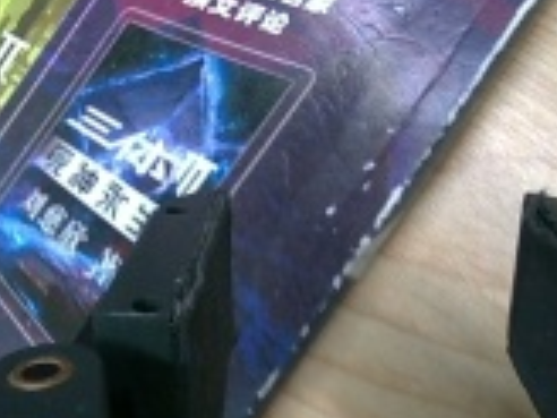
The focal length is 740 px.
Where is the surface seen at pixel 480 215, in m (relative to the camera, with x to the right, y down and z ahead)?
(0.035, 0.001, 0.125)

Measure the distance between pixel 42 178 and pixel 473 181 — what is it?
0.080 meters

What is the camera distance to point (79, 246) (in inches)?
5.37

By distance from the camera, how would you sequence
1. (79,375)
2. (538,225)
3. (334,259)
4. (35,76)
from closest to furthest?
(79,375), (538,225), (334,259), (35,76)

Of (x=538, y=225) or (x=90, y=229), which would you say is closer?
(x=538, y=225)

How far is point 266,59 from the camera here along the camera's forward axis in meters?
0.139

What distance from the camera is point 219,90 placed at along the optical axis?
0.140 metres

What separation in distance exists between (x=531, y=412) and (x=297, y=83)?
7.0 cm

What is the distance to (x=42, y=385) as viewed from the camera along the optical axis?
0.067m

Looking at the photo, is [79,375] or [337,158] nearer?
[79,375]

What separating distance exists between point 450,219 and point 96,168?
0.216 feet

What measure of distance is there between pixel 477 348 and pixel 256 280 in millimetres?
38

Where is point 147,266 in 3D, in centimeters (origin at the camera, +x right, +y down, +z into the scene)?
(-1.4, 0.6, 8.0)

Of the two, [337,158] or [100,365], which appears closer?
[100,365]

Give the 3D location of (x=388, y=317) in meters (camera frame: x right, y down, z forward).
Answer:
(0.019, 0.018, 0.123)

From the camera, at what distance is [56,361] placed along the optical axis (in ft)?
0.230

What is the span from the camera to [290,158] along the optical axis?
5.18 inches

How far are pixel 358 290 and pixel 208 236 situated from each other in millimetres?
45

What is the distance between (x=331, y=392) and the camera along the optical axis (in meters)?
0.122

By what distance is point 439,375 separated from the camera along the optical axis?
0.387 ft

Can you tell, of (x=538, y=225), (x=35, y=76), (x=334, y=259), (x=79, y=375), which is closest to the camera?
(x=79, y=375)

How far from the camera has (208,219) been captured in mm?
92
